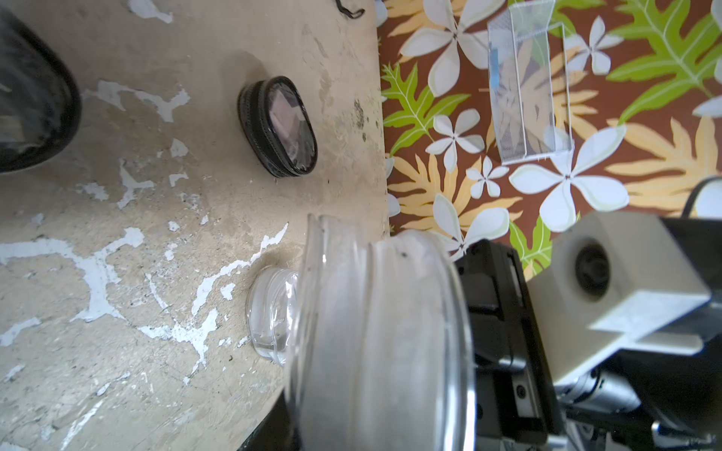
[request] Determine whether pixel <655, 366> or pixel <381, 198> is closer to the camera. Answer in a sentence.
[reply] Out of pixel <655, 366> and pixel <381, 198>, closest to the camera is pixel <655, 366>.
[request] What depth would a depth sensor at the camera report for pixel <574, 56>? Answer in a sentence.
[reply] The distance between the lens and pixel <574, 56> is 54.2 cm.
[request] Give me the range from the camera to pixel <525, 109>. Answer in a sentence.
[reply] Seen from the camera, pixel <525, 109> lies at a depth of 59.0 cm.
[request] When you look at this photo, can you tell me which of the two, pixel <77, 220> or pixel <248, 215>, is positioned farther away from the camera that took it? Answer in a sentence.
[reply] In terms of distance to the camera, between pixel <77, 220> and pixel <248, 215> the larger belongs to pixel <248, 215>.
